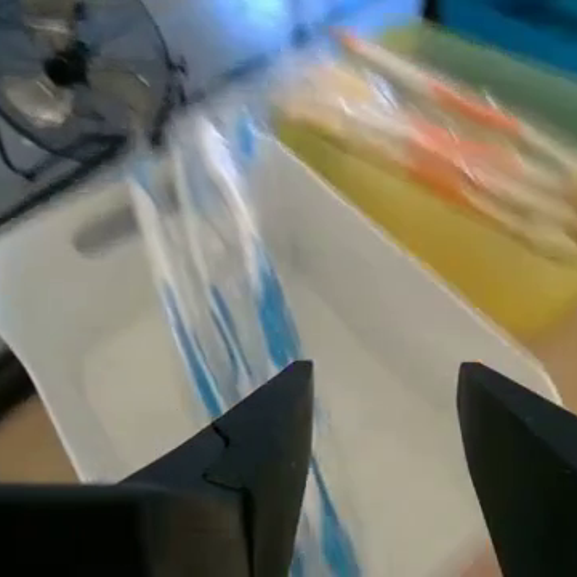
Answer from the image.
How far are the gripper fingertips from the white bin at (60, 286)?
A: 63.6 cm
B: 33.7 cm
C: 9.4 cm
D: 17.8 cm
D
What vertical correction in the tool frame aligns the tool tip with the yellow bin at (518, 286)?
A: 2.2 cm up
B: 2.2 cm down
B
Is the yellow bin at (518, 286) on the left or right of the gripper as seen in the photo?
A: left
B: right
B
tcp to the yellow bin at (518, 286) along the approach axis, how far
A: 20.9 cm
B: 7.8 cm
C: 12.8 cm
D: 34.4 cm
C
